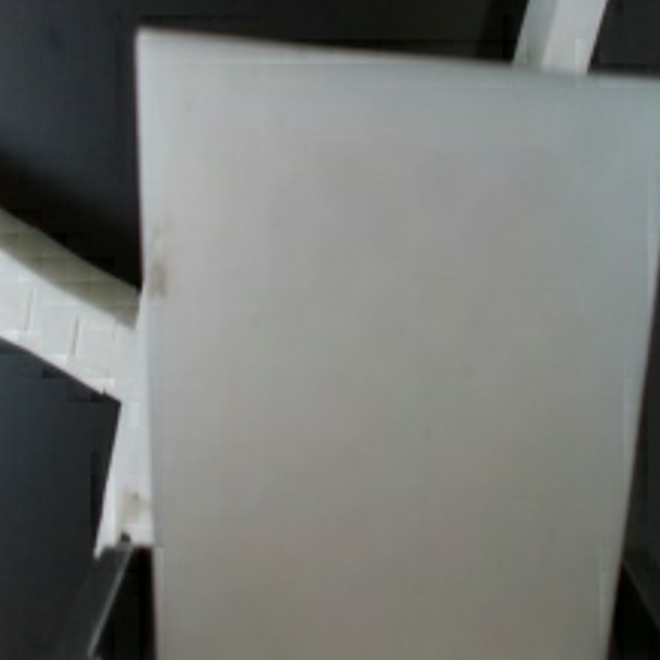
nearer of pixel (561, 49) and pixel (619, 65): pixel (561, 49)
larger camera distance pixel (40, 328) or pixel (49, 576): pixel (49, 576)
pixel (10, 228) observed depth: 8.7 inches
